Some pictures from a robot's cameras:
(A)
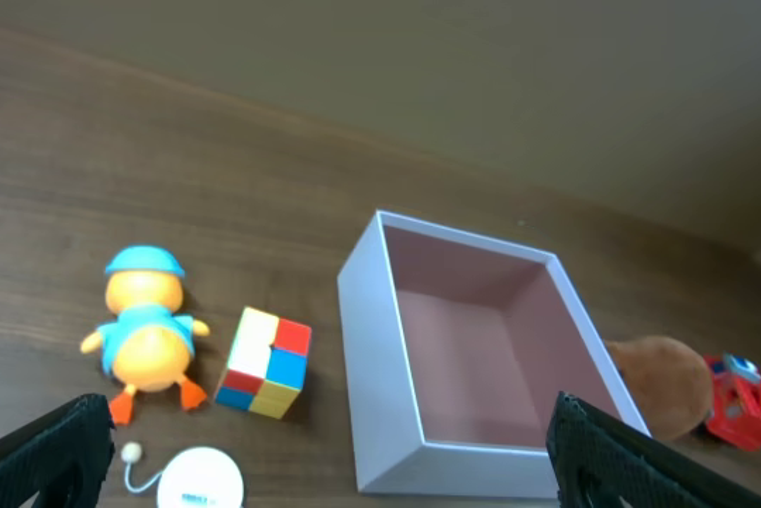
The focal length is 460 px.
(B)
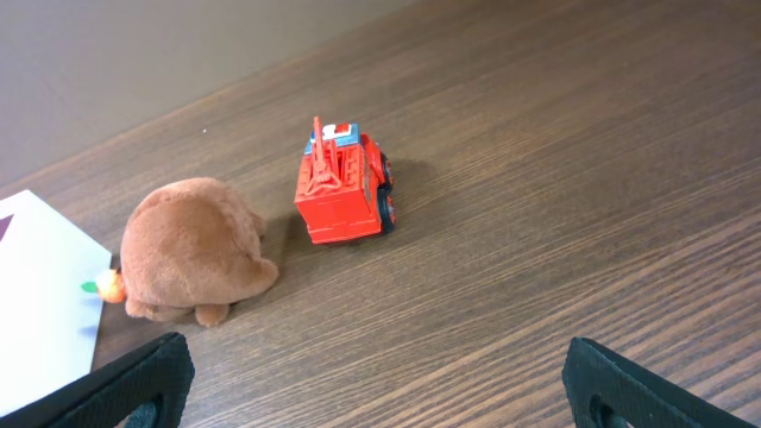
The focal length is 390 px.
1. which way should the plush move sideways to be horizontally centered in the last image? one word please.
right
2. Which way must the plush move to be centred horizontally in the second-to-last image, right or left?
left
